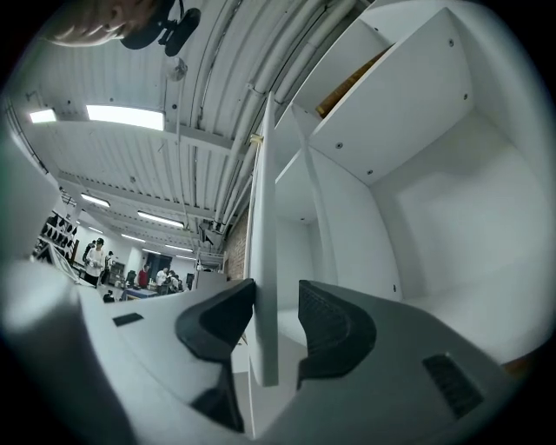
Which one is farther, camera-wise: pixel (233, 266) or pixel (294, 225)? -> That's pixel (233, 266).
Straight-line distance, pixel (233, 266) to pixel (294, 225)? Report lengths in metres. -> Roughly 1.87 meters.
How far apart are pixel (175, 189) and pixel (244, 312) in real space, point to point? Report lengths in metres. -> Somewhere around 2.92 meters.
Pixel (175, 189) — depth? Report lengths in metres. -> Maybe 2.16 meters.
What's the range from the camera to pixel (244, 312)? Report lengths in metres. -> About 0.08 meters.
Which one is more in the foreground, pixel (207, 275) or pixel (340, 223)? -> Pixel (340, 223) is nearer the lens.
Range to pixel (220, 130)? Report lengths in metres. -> The depth is 1.33 meters.
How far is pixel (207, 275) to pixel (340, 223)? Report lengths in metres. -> Around 2.33 meters, point to point.
